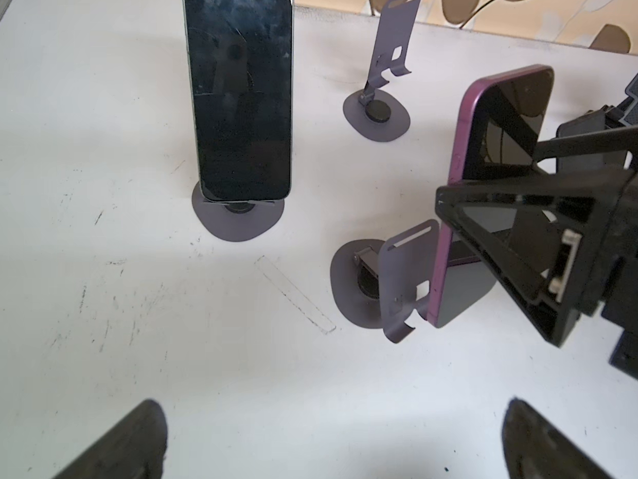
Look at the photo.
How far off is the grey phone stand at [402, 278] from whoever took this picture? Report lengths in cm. It's roughly 26.0cm from the lens.
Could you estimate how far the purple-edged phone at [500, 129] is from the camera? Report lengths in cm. I'd say 16.6cm.
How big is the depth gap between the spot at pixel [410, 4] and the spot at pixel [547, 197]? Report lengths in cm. By about 20.8cm.
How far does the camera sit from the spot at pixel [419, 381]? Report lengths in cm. Roughly 29.4cm from the viewpoint.
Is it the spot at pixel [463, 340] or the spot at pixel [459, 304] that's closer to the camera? Pretty sure it's the spot at pixel [459, 304].
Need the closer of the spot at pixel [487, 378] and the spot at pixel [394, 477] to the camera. The spot at pixel [394, 477] is closer to the camera.
